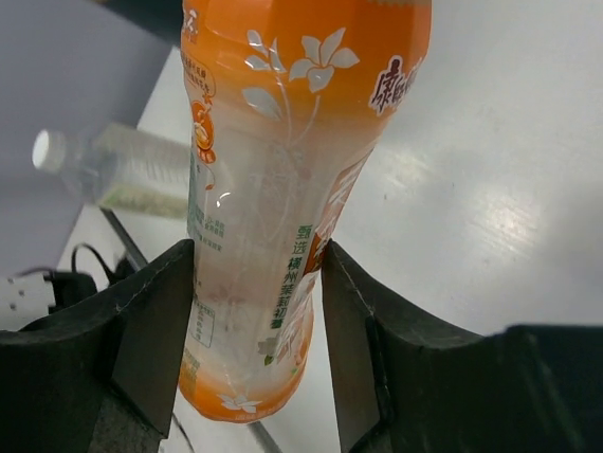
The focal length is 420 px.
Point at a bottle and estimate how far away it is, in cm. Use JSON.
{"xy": [124, 167], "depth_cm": 43.8}
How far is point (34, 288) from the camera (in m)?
0.49
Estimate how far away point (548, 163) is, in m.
0.31
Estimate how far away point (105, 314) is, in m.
0.08
